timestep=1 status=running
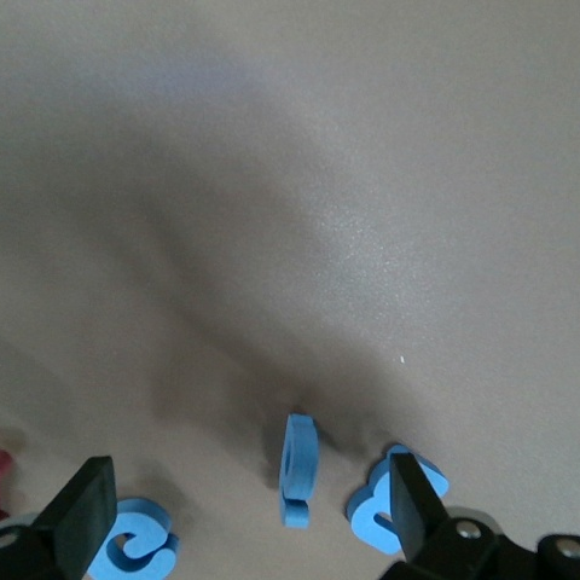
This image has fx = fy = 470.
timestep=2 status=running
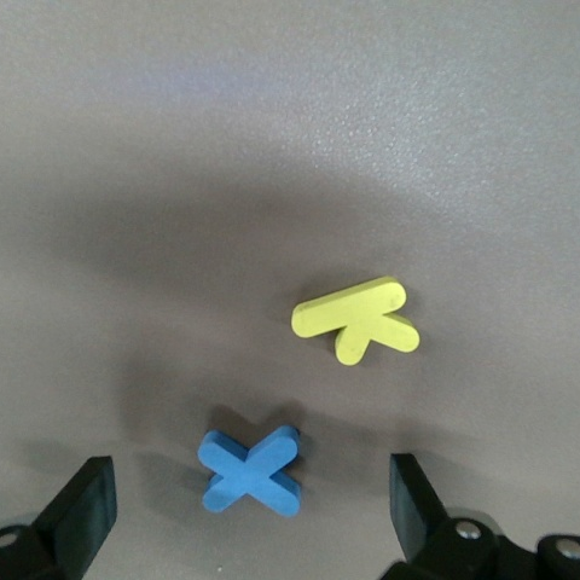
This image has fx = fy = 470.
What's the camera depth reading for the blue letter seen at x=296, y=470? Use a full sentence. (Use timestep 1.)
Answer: From where the picture was taken, the blue letter seen at x=296, y=470 is about 145 mm away.
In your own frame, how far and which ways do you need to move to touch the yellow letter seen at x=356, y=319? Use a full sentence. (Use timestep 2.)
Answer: Relative to the jaws and in their own frame, the yellow letter seen at x=356, y=319 is 31 mm to the right, 55 mm up and 27 mm back.
